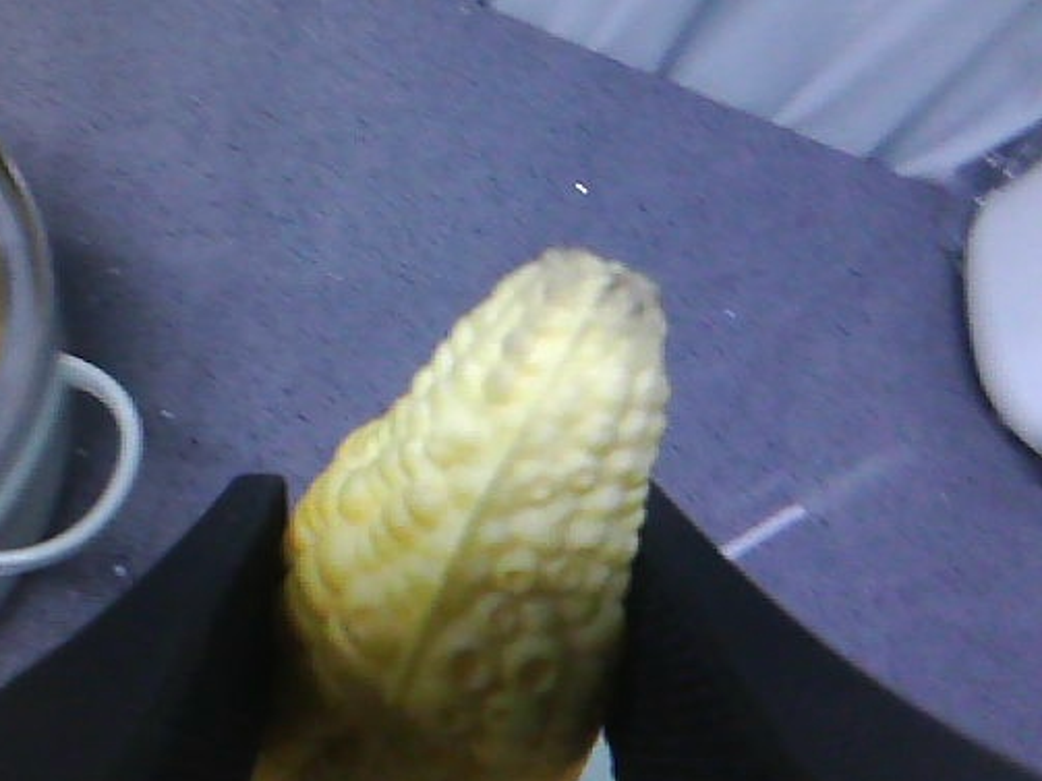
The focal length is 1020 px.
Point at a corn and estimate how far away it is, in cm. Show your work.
Pixel: (462, 539)
Opposite edges: (295, 513), (626, 580)
Size in the image = sqrt((626 - 295)^2 + (580 - 513)^2) = 338 px
Actual size: about 3.4 cm
Distance from the camera = focal length * actual size / size in the image = 1020 * 3.4 / 338 = 10.3 cm
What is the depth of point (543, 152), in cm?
62.5
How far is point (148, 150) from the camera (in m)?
0.545
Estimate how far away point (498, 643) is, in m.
0.095
